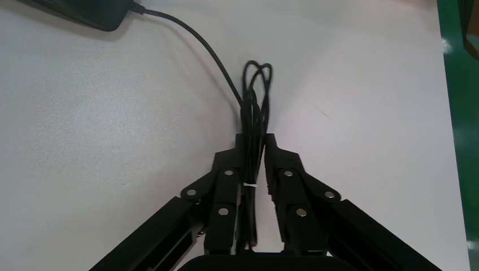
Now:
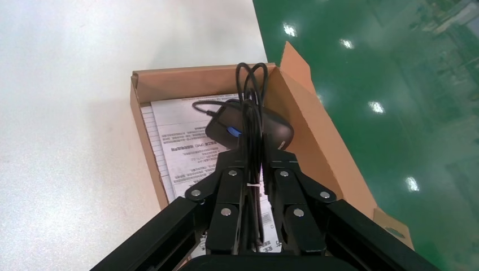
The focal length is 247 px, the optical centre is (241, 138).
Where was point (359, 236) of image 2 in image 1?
on the gripper
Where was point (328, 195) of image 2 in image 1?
on the gripper
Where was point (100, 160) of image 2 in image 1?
out of view
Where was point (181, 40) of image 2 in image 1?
out of view
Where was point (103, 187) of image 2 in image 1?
out of view
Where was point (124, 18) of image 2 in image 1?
out of view
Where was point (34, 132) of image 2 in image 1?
out of view
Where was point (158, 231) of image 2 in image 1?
on the gripper
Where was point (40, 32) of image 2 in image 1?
out of view
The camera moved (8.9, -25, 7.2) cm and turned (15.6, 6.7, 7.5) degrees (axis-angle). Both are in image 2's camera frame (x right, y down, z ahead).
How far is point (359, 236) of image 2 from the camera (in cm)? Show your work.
Same point in image 1: it moves with the camera, so can't triangulate
Estimated depth ≈ 8.0 cm
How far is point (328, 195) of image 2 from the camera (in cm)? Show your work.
Same point in image 1: it moves with the camera, so can't triangulate
Estimated depth ≈ 9.8 cm
